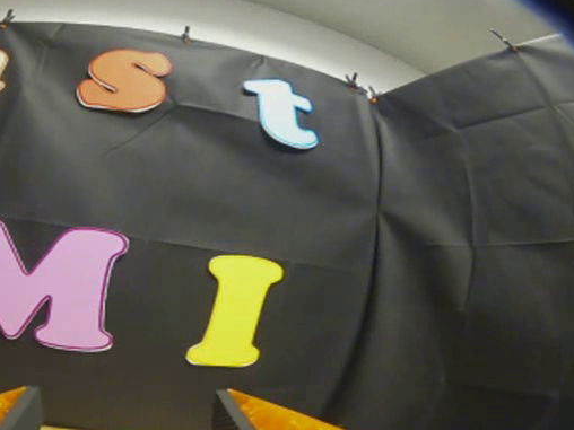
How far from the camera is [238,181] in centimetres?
73.8

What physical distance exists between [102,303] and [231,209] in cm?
34.3

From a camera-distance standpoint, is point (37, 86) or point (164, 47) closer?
point (37, 86)

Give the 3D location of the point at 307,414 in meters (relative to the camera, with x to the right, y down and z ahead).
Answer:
(0.122, 0.594, 0.801)

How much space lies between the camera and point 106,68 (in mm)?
647

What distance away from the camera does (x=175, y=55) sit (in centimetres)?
73.8

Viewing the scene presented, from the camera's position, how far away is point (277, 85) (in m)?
0.861

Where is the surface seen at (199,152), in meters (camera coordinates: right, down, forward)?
(-0.176, -0.151, 0.704)

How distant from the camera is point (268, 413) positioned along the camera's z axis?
0.113 metres

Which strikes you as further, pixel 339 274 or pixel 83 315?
pixel 339 274

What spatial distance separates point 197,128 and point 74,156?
0.271 m

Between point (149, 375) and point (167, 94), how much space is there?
705 mm

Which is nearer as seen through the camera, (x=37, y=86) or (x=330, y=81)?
(x=37, y=86)

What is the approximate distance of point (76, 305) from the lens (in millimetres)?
529

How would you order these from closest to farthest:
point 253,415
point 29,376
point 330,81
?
point 253,415 < point 29,376 < point 330,81

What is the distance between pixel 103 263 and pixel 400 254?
0.759m

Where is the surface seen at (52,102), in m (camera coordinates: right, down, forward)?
(-0.445, -0.301, 0.560)

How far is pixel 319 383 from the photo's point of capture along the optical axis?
0.814m

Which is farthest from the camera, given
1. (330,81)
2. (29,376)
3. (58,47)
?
(330,81)

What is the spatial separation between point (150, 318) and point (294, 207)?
1.399ft

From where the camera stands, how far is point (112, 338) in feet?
1.844

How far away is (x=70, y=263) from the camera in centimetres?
53.3

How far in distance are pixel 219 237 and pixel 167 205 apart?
0.424 ft
